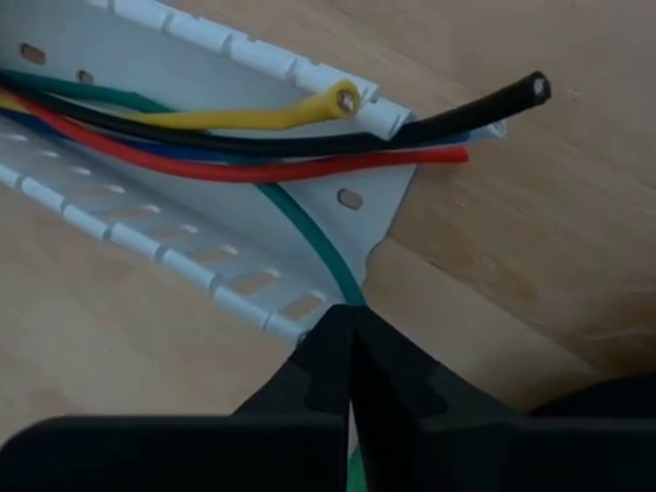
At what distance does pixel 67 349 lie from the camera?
18.4 cm

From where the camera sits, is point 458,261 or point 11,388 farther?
point 11,388

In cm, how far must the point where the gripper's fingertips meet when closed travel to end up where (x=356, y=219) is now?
3.4

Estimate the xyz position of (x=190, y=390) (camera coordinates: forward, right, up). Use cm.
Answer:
(16.2, -5.1, -5.4)

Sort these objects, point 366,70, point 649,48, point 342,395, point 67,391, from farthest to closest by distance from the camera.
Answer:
point 67,391 → point 366,70 → point 649,48 → point 342,395

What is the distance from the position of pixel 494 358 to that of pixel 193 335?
100 mm

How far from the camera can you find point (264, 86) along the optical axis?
0.132 m

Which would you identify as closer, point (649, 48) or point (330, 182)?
point (649, 48)

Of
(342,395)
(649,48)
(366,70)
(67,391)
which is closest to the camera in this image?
(342,395)

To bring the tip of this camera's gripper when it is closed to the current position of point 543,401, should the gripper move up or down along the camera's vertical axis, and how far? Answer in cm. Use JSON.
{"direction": "down", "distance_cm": 2.2}

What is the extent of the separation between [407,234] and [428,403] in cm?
6.9

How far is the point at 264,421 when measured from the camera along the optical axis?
3.5cm

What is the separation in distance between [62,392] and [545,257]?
0.650 ft

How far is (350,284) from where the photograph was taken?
129 millimetres

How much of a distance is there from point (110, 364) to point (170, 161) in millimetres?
96

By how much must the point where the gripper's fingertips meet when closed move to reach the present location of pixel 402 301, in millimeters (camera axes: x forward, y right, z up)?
(19, 16, 3)

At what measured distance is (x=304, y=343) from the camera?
0.081m

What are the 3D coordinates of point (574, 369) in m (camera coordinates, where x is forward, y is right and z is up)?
(0.115, 0.062, -0.031)

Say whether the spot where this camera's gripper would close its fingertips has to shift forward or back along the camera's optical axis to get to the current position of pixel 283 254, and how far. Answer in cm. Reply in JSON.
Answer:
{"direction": "forward", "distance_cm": 3.1}

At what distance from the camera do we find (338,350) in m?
0.079

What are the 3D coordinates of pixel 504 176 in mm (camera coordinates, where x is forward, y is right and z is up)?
(114, 44, 17)

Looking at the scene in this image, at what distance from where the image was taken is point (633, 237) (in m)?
0.106

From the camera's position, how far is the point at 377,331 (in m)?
0.088

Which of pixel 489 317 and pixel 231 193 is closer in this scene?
pixel 489 317

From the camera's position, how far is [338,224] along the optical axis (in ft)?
0.436

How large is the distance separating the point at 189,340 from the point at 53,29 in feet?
0.401

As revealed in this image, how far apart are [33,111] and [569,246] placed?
6.42 inches
